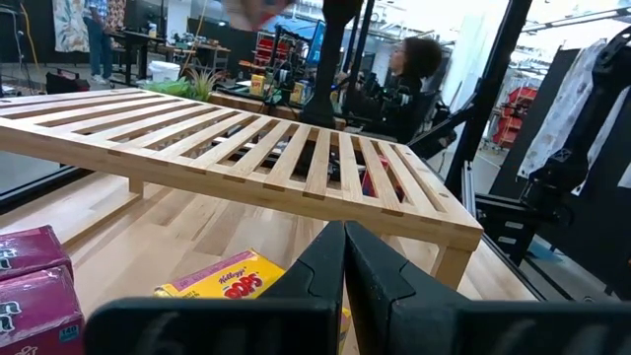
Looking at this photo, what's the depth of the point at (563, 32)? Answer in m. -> 3.82 m, roughly.
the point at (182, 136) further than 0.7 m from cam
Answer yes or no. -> No
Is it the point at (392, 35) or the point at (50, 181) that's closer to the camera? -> The point at (50, 181) is nearer.
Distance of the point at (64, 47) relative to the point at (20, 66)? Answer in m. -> Straight line: 0.59 m.
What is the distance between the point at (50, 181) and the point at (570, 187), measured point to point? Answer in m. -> Around 1.11 m.
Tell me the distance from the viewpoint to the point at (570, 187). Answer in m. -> Estimated at 0.82 m.
